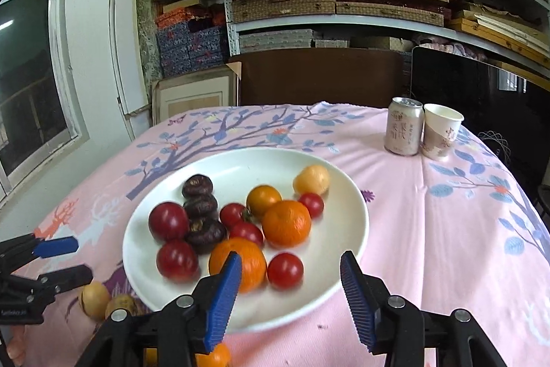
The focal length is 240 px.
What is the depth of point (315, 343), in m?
0.152
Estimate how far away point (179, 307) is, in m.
0.071
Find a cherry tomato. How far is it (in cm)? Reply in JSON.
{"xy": [285, 270], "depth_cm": 17.4}
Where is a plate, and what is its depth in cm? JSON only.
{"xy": [342, 229], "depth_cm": 22.4}
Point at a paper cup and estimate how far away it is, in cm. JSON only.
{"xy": [442, 120], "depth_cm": 29.9}
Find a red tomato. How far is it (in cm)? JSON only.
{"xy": [312, 201], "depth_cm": 23.7}
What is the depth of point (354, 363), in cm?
13.4
